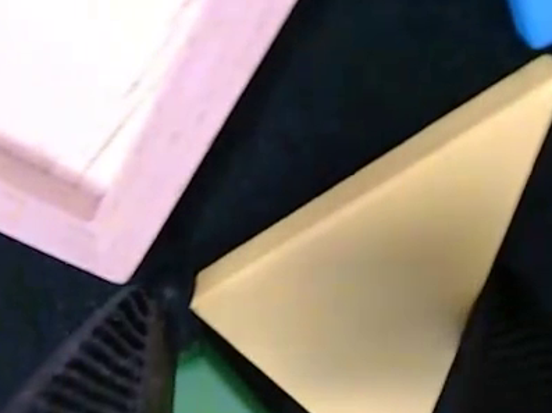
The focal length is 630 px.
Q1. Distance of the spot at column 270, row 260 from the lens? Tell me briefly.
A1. Estimated at 11.6 centimeters.

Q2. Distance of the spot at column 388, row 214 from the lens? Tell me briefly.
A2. Estimated at 11.0 centimeters.

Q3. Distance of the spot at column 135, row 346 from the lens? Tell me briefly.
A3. Estimated at 10.3 centimeters.

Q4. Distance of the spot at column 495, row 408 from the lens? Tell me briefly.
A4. Estimated at 8.9 centimeters.

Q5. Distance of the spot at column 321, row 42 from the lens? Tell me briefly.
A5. Estimated at 9.7 centimeters.

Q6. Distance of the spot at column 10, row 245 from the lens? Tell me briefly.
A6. Estimated at 11.9 centimeters.

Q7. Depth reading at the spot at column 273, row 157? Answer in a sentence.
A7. It's roughly 10.9 centimeters from the lens.

